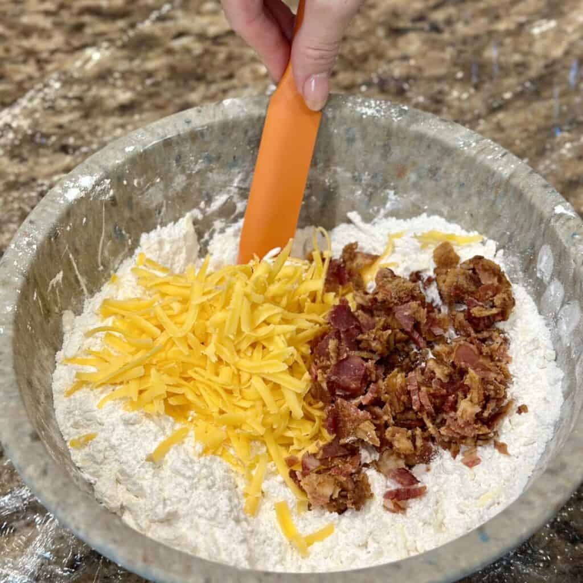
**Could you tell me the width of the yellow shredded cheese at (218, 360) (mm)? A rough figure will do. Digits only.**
114

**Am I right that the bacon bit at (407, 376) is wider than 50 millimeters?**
yes

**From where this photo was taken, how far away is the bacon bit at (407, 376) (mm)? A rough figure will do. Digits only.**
532

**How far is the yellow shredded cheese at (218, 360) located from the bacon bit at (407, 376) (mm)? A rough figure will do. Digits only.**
96

